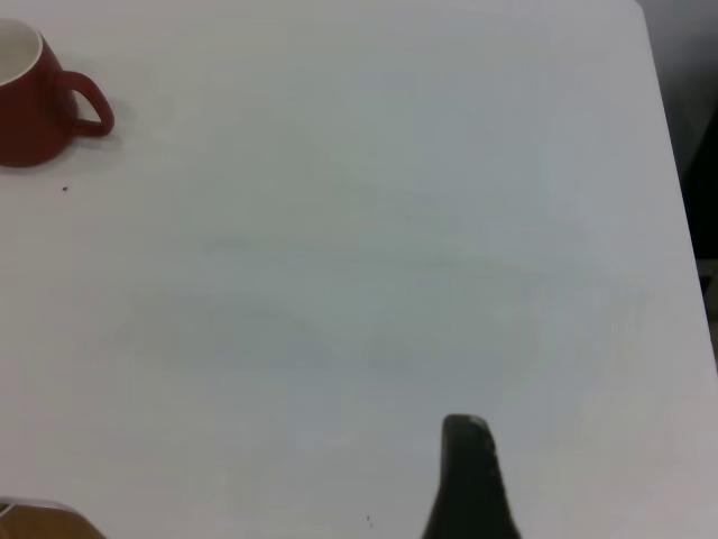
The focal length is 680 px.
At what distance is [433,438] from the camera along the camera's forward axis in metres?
0.459

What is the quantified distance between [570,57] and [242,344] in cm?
40.3

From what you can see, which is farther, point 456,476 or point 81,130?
point 81,130

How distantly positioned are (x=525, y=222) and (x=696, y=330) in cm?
14.6

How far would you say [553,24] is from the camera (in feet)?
2.155

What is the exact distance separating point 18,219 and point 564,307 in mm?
421

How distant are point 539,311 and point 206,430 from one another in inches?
9.93

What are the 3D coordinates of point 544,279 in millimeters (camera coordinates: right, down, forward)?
(146, 3, 521)

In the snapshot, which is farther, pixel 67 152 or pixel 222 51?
pixel 222 51

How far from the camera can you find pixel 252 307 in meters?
0.502

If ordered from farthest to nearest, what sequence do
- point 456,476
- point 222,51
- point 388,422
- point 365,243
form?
point 222,51 > point 365,243 > point 388,422 > point 456,476

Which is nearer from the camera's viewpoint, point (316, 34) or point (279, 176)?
point (279, 176)

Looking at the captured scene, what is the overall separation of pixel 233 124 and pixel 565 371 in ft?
1.100

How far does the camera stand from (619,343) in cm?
49.7

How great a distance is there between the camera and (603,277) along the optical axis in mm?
523

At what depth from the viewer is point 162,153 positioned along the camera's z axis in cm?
56.7

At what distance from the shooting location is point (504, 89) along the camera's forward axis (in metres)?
0.614

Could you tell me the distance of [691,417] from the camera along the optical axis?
47.2 centimetres

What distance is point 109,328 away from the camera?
19.27 inches

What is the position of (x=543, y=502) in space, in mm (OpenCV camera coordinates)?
(122, 146, 441)

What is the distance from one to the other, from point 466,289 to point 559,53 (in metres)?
0.270

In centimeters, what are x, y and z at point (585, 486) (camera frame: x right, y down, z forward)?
(15.1, 13.7, 44.7)

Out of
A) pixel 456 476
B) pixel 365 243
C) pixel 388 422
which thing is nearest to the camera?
pixel 456 476
